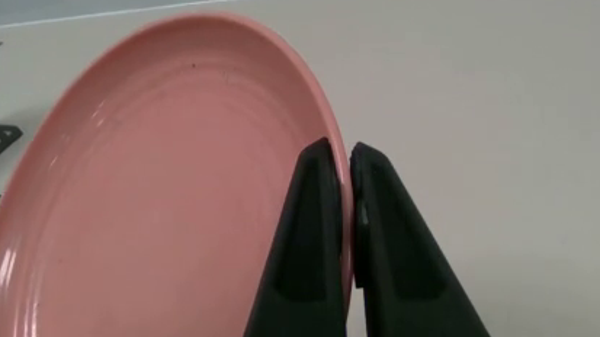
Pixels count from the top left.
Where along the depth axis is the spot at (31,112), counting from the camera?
around 70.7 cm
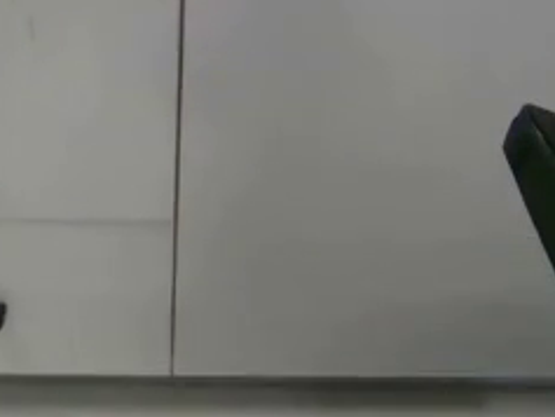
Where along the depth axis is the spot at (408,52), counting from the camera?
around 45.1 cm
